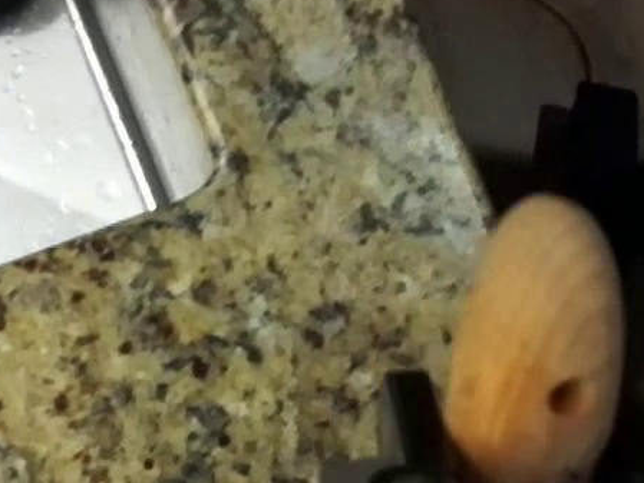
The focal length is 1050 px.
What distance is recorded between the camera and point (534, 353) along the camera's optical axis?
0.459 feet

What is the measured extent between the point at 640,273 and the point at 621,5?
1.168 feet

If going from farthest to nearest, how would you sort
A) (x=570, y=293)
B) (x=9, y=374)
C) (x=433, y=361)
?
(x=433, y=361)
(x=9, y=374)
(x=570, y=293)

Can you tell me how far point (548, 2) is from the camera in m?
1.401

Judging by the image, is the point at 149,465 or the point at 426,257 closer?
the point at 149,465

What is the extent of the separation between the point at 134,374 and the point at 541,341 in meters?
0.244

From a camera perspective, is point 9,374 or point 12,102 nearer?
point 9,374

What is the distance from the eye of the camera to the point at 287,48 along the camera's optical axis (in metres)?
0.392

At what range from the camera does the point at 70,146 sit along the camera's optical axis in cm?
52.9

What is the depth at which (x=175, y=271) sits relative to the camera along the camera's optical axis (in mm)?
371

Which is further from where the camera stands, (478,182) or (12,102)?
(12,102)

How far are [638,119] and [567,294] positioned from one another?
1228 millimetres

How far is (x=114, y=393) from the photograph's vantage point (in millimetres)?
360

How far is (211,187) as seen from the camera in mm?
379

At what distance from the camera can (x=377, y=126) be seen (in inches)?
15.57

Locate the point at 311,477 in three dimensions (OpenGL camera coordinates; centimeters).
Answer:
(-0.4, -8.5, -37.0)

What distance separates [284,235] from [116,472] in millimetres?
103

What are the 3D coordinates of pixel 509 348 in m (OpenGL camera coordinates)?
(0.025, -0.015, -0.142)

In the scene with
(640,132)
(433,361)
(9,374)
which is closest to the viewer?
(9,374)

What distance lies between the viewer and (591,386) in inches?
5.55

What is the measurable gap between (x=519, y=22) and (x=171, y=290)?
110.4 cm

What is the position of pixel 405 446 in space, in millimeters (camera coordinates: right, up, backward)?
(12, -29, -145)

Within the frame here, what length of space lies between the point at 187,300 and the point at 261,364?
1.37 inches
